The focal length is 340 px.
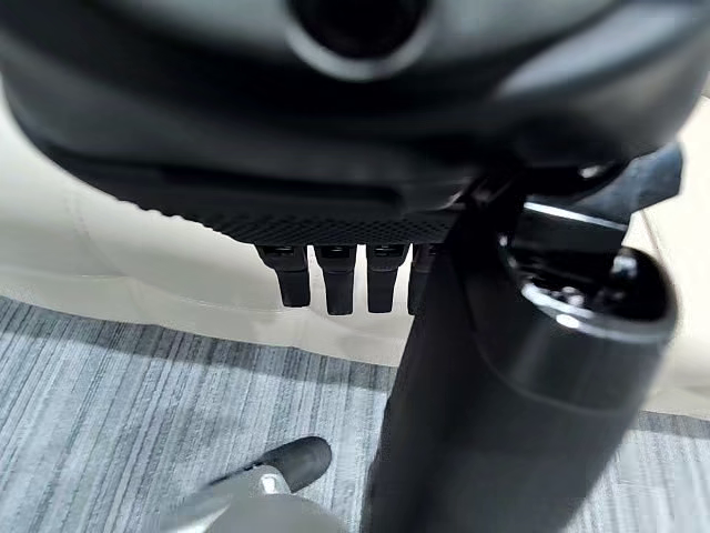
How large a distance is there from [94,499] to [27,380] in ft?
0.707

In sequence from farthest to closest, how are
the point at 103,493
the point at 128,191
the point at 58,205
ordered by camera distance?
the point at 103,493 > the point at 58,205 > the point at 128,191

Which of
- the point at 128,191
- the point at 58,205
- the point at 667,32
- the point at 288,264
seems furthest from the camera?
the point at 58,205

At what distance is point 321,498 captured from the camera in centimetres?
58.0

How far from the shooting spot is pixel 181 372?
58.0 cm

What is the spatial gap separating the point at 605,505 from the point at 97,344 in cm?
100.8

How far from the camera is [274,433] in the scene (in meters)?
0.591

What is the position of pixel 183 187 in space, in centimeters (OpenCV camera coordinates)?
(-3.5, -1.7, 6.2)

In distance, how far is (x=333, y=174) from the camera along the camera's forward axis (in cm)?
6.1

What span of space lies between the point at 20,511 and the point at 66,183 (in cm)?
54.5

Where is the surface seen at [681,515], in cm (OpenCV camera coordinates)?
(70.2, 53.5, 74.3)

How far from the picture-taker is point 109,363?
561 millimetres

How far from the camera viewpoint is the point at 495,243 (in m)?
0.061

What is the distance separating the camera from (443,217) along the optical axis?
77 mm

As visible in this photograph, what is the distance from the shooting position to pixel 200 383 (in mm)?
582

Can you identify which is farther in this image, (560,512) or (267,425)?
(267,425)

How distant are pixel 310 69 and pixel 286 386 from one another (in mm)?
629

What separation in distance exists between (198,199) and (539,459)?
82 mm

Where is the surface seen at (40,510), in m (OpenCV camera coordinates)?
(-0.489, 0.341, 0.483)

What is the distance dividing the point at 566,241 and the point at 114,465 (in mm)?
702

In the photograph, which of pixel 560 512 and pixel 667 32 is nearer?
pixel 667 32

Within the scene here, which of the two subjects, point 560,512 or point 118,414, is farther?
point 118,414

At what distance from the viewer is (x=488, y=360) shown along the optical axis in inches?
2.41
